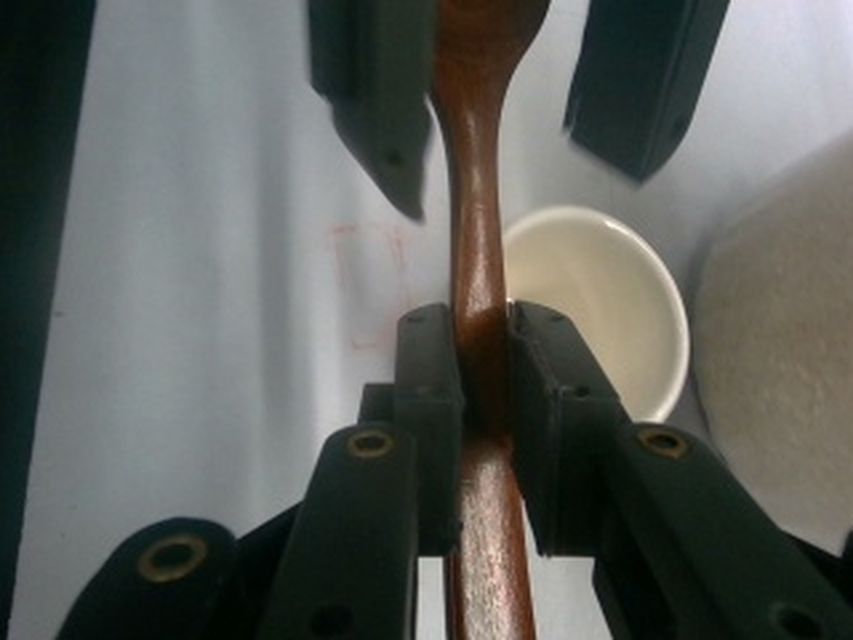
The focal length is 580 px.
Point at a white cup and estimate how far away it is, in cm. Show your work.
Location: (585, 268)
Edges: (526, 219), (684, 374)
Apparent span = √((684 − 526)² + (374 − 219)²) = 221 px
Physical span ≈ 5.9 cm
Depth = focal length × physical span ÷ apparent span = 580 × 5.9 ÷ 221 = 15.5 cm
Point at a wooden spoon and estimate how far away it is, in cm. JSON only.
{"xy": [486, 28], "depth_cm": 9.3}
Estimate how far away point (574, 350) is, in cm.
8.4
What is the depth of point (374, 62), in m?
0.064
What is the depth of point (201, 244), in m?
0.191
